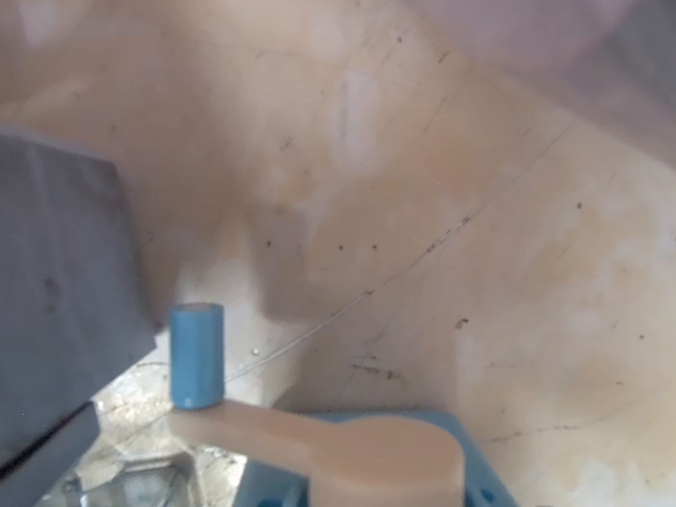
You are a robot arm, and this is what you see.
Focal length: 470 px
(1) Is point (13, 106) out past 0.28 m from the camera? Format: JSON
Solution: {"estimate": false}
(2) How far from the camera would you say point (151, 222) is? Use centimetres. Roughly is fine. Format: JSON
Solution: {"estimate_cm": 13}
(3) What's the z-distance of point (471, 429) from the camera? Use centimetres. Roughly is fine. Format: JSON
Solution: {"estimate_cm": 14}
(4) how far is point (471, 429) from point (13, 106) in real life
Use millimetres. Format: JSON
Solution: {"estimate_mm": 150}
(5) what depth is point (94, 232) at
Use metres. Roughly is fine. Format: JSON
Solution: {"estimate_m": 0.10}
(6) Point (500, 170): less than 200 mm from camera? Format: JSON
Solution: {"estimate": true}
